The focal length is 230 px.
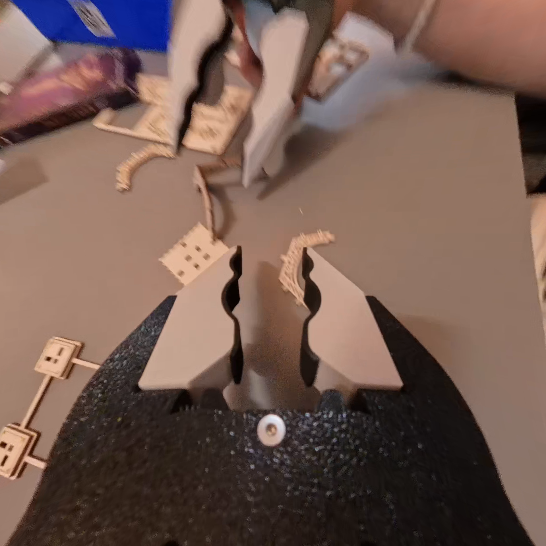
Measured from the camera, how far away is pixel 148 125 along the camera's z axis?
0.25 meters

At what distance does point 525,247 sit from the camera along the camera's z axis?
0.16 m

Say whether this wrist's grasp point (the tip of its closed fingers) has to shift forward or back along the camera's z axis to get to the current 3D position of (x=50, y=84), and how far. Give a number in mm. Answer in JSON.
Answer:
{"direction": "forward", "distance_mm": 121}

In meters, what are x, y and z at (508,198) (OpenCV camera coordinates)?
(0.179, -0.056, 0.174)

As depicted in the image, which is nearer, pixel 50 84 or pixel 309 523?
pixel 309 523

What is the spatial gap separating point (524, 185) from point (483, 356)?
140 millimetres

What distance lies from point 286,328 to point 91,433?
120mm

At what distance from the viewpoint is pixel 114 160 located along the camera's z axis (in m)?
0.24

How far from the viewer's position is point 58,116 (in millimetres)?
259

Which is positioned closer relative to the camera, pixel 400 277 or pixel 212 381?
pixel 212 381

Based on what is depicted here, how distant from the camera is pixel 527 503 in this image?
0.12 metres

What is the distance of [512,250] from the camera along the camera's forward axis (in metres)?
0.16

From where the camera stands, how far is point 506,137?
7.60 inches

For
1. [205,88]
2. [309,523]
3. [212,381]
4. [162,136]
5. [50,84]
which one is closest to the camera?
[309,523]

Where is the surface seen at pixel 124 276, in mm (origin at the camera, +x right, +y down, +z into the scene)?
(-124, 3, 191)

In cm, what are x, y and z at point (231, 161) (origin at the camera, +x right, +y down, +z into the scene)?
(-3.8, -10.4, 21.4)

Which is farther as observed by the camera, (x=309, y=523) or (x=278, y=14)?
(x=278, y=14)

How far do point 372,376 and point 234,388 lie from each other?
4.38 inches

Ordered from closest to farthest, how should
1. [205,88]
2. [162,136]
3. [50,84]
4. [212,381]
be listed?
[212,381] → [205,88] → [162,136] → [50,84]

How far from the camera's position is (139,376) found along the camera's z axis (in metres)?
0.06

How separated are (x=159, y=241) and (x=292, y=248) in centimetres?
11.6

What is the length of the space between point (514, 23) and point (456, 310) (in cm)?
22.5

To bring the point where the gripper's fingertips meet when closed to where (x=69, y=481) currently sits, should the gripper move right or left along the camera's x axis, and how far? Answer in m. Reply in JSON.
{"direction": "left", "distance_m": 0.041}

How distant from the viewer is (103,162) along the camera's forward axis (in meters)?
0.24

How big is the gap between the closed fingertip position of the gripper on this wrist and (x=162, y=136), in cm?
19.6

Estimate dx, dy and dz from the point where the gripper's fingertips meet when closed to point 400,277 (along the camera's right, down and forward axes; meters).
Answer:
(0.091, 0.018, 0.011)

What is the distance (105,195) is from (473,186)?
327mm
